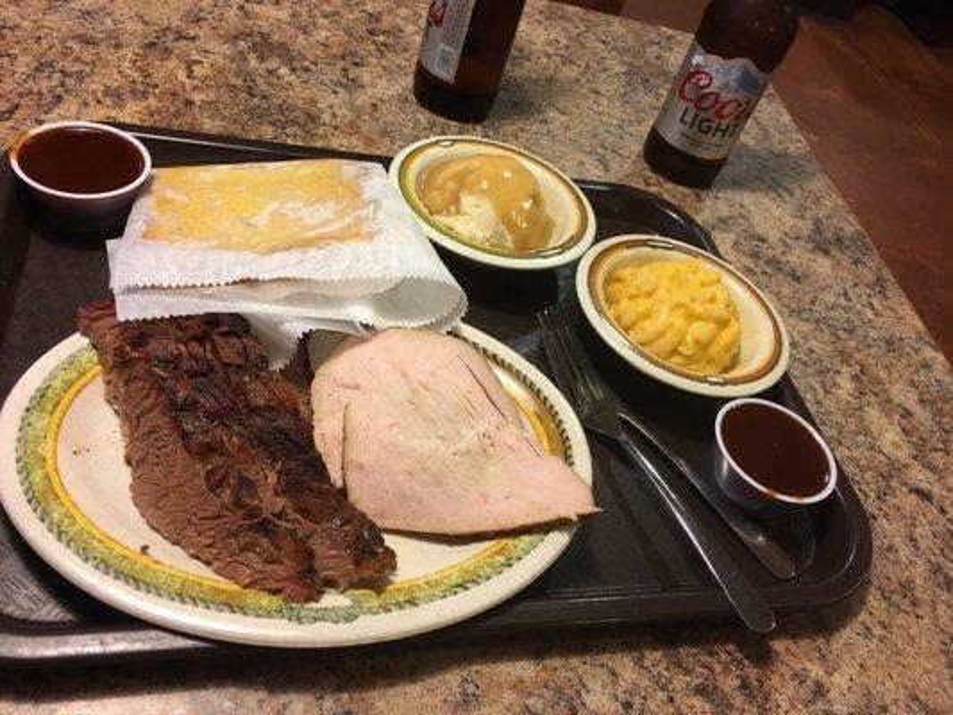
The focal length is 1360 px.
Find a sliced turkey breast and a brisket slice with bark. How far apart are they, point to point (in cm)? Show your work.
Sliced turkey breast: at (435, 440), depth ≈ 60.3 cm
Brisket slice with bark: at (227, 454), depth ≈ 55.6 cm
Difference across the image ≈ 8.4 cm
Depth difference = 60.3 - 55.6 = 4.7 cm
Straight-line distance = sqrt(difference across the image^2 + depth difference^2) = sqrt(8.4^2 + 4.7^2) = 9.6 cm
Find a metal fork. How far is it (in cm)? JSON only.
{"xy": [612, 429], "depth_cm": 66.3}
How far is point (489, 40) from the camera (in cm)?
83.8
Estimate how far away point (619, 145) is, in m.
0.93
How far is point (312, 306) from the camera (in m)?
0.64
